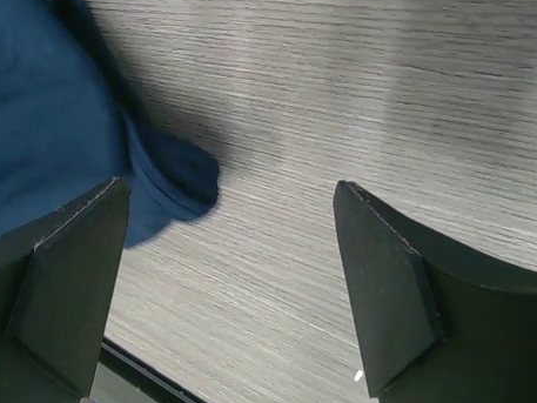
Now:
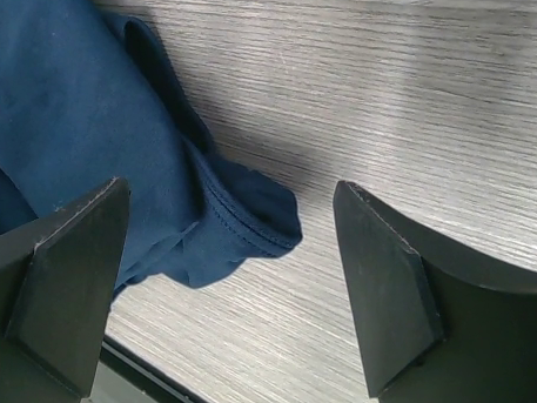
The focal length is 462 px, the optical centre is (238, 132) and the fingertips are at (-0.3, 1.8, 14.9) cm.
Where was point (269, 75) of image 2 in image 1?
[234, 59]
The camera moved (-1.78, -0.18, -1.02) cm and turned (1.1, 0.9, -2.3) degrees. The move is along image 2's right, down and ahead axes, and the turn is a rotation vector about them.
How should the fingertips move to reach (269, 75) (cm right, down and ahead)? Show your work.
Match in image 1: (234, 59)
Lens distortion: small
Corrected for the turn = (234, 59) rotated by (-1.1, -0.9, 2.3) degrees = (230, 68)
Shift in x = 230 − 269 = -39 px
Pixels from centre = 230 − 238 = -8 px
Depth = (focal length × move right − pixels from centre × move ahead) ÷ shift = (462 × (-1.78) − (-8) × (-1.02)) ÷ (-39) = (-822.36 − 8.16) ÷ (-39) = -830.52 ÷ (-39) = 21.3 cm
Right of the camera = (x − centre x) × depth ÷ focal length = (269 − 238) × 21.3 ÷ 462 = 1.4 cm
Down from the camera = (y − centre y) × depth ÷ focal length = (75 − 132) × 21.3 ÷ 462 = -2.6 cm
Offset = (right, down, depth) − fingertips = (1.4, -2.6, 21.3) − (-0.3, 1.8, 14.9) = (1.7, -4.4, 6.4) cm
Between the fingers? no
